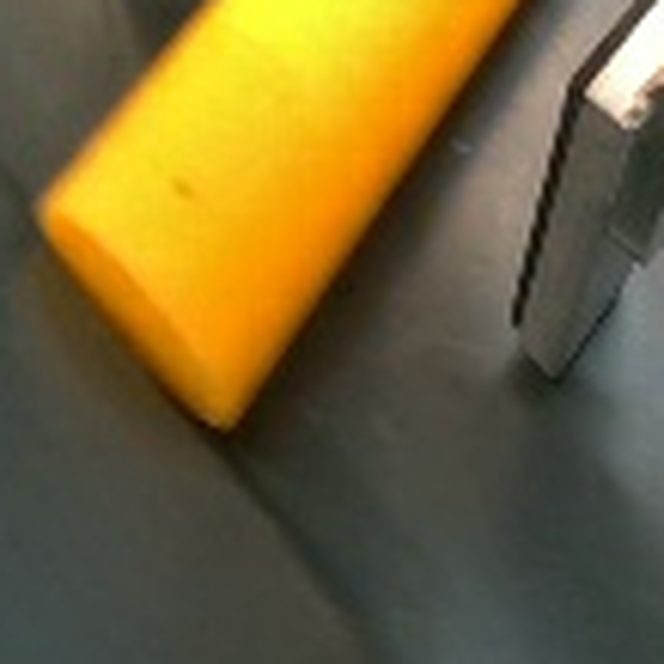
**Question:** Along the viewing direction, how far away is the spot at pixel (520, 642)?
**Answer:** 4.7 in.

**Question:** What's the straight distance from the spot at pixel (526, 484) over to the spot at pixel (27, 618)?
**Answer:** 2.7 in.

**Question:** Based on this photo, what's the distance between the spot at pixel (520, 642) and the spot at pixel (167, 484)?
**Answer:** 1.8 in.

